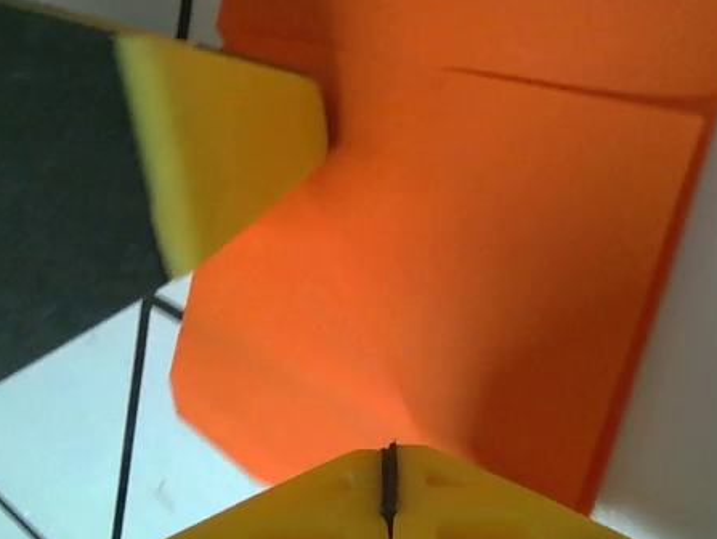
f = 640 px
**Question:** Let me know the depth of the paper at pixel (506, 212). [cm] Round it. Say it as you would aloud.
**Answer:** ten centimetres

**Question:** Is pixel (39, 353) located more distant from the camera compared to pixel (291, 424)?
**Answer:** no

**Question:** does pixel (47, 249) sit further than 19 centimetres away from the lens
**Answer:** no

**Question:** Distance of pixel (457, 190) from camera < 6 centimetres?
**Answer:** no

**Question:** Who is nearer to the camera, pixel (377, 174) or pixel (166, 457)?
**Answer:** pixel (377, 174)

**Question:** depth from camera for pixel (8, 172)
[cm] Round it. Say it as you would aloud.
**Answer:** eight centimetres

**Question:** Taking depth into account, what's the distance between pixel (166, 457) and the paper at pixel (506, 212), in cm? Round it. Say it as you would aloud.
**Answer:** eleven centimetres

